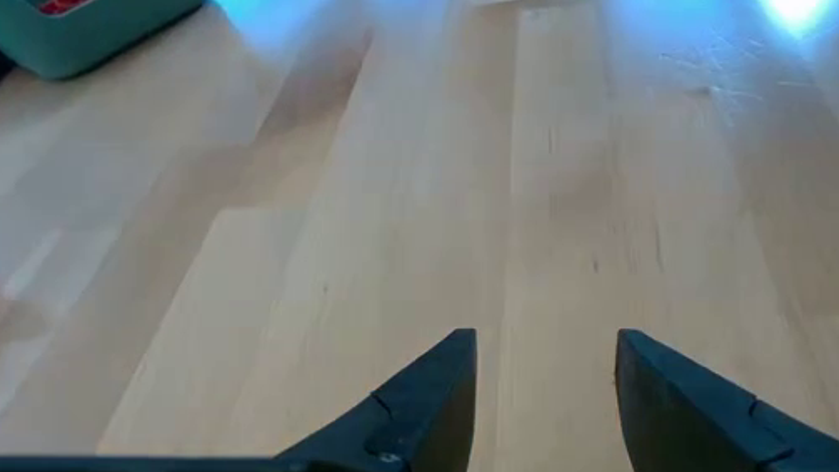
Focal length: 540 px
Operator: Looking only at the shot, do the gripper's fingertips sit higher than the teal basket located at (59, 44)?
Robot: No.
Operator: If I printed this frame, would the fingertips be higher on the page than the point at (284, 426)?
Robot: Yes.
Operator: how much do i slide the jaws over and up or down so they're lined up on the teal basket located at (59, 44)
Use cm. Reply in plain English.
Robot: 29.3 centimetres left and 6.8 centimetres up.
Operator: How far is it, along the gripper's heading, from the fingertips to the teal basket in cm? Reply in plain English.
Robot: The teal basket is 27.1 centimetres ahead.
